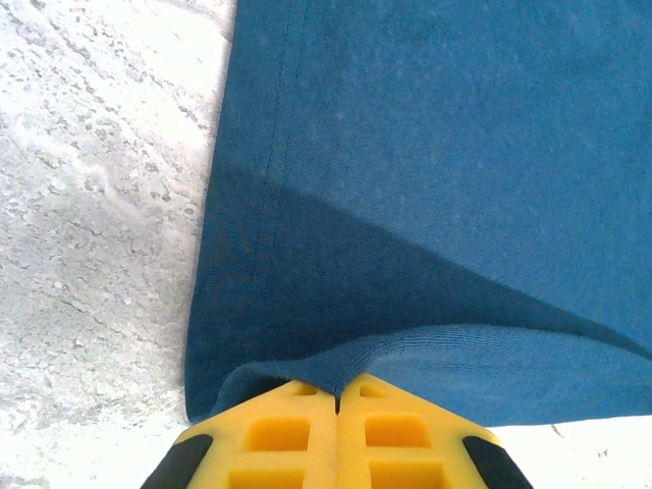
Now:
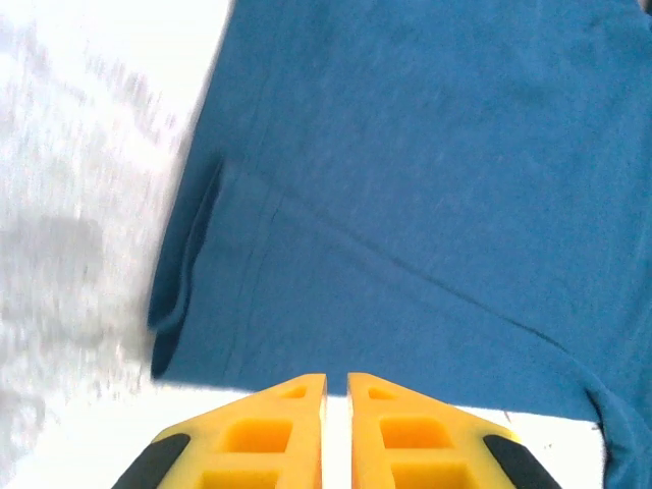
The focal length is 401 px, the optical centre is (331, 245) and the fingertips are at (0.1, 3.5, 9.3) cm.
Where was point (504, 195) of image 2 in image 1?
[558, 190]
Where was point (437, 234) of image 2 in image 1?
[482, 252]
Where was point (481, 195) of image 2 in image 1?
[530, 197]
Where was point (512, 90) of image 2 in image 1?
[562, 67]
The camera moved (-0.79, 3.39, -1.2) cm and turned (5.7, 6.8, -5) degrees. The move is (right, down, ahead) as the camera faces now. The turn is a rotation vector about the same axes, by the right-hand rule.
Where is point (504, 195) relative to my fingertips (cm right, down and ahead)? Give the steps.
Same point in image 1: (558, 190)
Lens distortion: small
Corrected for the turn = (558, 190) rotated by (-5.7, -6.8, 5) degrees = (500, 249)
Disparity in y = 249 - 195 = 54 px
Pixels from centre = 249 - 245 = 4 px
Depth = (focal length * move down - pixels from centre * move ahead) / disparity = (401 * 3.39 - 4 * (-1.2)) / 54 = (1359.39 - (-4.8)) / 54 = 1364.19 / 54 = 25.3 cm
Right of the camera = (x - centre x) * depth / focal length = (504 - 331) * 25.3 / 401 = 10.9 cm
Down from the camera = (y - centre y) * depth / focal length = (195 - 245) * 25.3 / 401 = -3.2 cm
Offset = (right, down, depth) - fingertips = (10.9, -3.2, 25.3) - (0.1, 3.5, 9.3) = (10.8, -6.7, 16.0) cm
Would closing now pinch that exact spot? no
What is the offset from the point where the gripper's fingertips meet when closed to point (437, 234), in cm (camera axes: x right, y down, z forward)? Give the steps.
Same point in image 1: (482, 252)
Lens distortion: small
Corrected for the turn = (482, 252) rotated by (-5.7, -6.8, 5) degrees = (428, 302)
Disparity in y = 302 - 234 = 68 px
Pixels from centre = 302 - 245 = 57 px
Depth = (focal length * move down - pixels from centre * move ahead) / disparity = (401 * 3.39 - 57 * (-1.2)) / 68 = (1359.39 - (-68.4)) / 68 = 1427.79 / 68 = 21.0 cm
Right of the camera = (x - centre x) * depth / focal length = (437 - 331) * 21.0 / 401 = 5.6 cm
Down from the camera = (y - centre y) * depth / focal length = (234 - 245) * 21.0 / 401 = -0.6 cm
Offset = (right, down, depth) - fingertips = (5.6, -0.6, 21.0) - (0.1, 3.5, 9.3) = (5.5, -4.1, 11.7) cm
Would closing now pinch that exact spot? no
